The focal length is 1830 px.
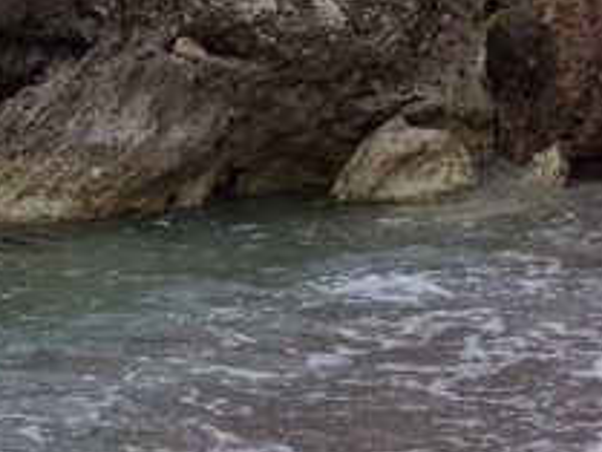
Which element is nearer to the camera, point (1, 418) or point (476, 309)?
point (1, 418)

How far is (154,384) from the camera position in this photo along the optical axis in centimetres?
771

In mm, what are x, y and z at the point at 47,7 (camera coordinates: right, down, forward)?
(-1783, -1538, 12816)

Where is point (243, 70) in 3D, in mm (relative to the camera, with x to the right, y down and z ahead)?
(-387, -1043, 12249)

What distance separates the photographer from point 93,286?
981 centimetres

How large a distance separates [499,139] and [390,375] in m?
5.79

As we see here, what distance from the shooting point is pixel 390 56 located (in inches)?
502

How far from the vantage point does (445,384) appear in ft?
24.9

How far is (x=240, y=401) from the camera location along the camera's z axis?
741cm

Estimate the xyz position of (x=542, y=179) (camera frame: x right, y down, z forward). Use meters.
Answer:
(1.66, -0.32, 12.56)

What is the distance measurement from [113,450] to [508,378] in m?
1.79

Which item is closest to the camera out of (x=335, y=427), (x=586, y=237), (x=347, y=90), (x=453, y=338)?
(x=335, y=427)

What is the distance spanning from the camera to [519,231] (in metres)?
10.9

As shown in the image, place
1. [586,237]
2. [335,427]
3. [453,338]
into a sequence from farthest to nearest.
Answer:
1. [586,237]
2. [453,338]
3. [335,427]

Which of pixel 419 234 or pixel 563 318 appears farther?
pixel 419 234

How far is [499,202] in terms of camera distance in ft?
39.0

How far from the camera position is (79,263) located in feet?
34.4

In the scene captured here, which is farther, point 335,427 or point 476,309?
point 476,309

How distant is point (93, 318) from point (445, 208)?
342 centimetres

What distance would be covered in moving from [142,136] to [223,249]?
4.98 ft

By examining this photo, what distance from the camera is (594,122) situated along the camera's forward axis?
12712 millimetres

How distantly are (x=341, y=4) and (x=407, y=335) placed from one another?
459cm

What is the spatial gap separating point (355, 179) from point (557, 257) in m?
2.47
